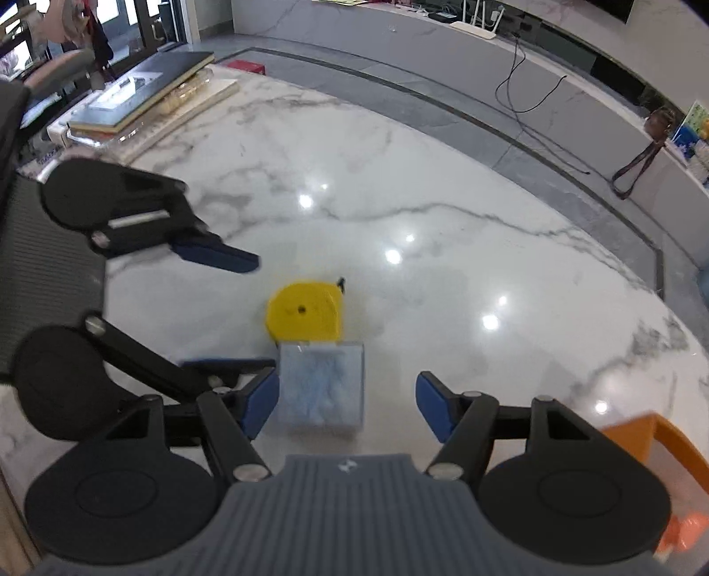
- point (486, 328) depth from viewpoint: 234mm
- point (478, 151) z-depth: 1030mm
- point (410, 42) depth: 1192mm
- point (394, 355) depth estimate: 220mm
